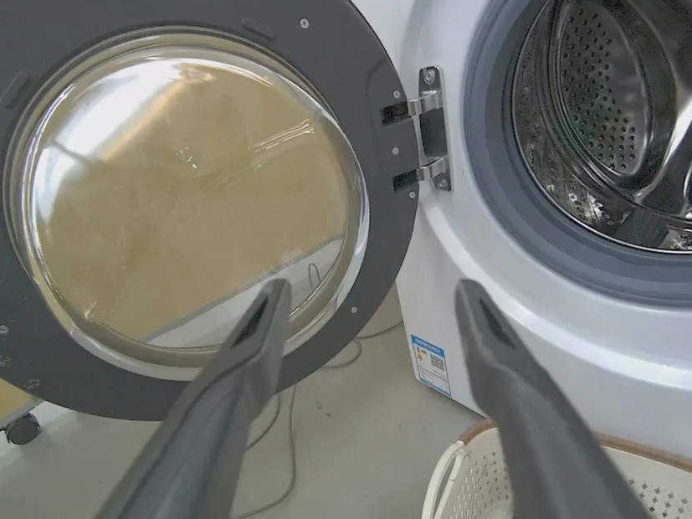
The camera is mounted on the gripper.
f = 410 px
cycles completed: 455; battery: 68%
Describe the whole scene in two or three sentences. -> A white front-loading washing machine stands with its round door swung open to the left, showing an metal drum with small holes. A pale perforated basket sits on the grey floor in front of it, and a thin cable trails across the floor. Two dark gripper fingers reach in from the bottom of the view.
Depth-wise, the machine at <669, 389> or the spot at <487, 470>: which comes first? Format: JSON -> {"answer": "machine at <669, 389>"}
How much is the distance from the machine at <669, 389> to the spot at <596, 493> (mm)? A rough figure will do. Format: JSON -> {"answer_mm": 436}
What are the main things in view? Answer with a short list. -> Washing machine, gripper fingers, laundry basket, cable, caster wheel
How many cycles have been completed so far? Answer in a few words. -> 455 cycles
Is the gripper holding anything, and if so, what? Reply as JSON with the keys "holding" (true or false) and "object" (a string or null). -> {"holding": false, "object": null}
What's the z-distance of the spot at <596, 493> from the camera (mm)? A rough figure will do. Format: JSON -> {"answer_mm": 58}
Out of the spot at <424, 43> and the spot at <248, 16>, which is closer in? Format: JSON -> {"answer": "spot at <248, 16>"}
